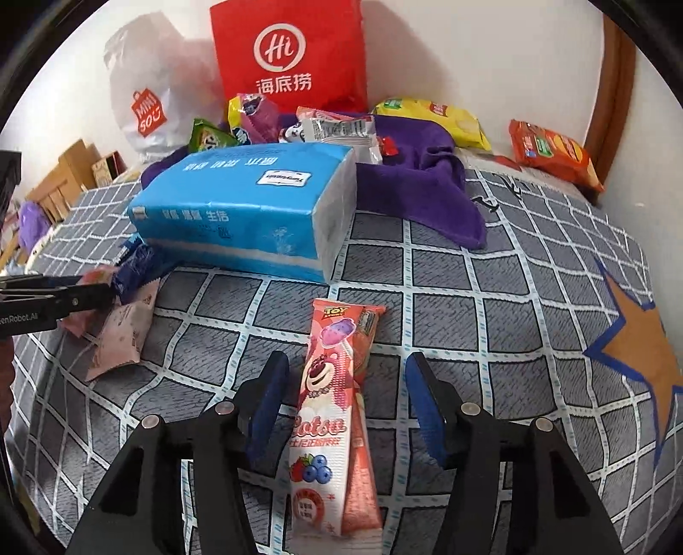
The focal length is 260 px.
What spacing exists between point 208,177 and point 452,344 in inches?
6.71

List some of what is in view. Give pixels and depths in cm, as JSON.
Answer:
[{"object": "stick packet", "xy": [333, 410], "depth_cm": 7.9}]

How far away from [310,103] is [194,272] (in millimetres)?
311

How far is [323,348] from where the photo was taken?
0.101 m

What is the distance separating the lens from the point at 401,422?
0.103 meters

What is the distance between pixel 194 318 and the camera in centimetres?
13.9

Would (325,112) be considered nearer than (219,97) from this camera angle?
Yes

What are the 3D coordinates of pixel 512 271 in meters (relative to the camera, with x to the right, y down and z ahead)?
(0.113, -0.012, 0.153)

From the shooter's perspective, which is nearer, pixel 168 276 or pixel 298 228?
pixel 298 228

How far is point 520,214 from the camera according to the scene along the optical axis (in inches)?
7.84

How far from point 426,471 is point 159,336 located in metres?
0.161

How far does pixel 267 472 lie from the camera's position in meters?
0.084

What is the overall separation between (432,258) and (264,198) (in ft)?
0.360

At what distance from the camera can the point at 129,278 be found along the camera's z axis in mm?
141

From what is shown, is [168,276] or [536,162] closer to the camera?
[168,276]

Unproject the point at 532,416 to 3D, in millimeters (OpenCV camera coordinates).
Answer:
(90, 62, 94)

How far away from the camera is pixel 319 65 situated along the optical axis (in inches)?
10.52

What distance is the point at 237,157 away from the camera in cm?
14.9
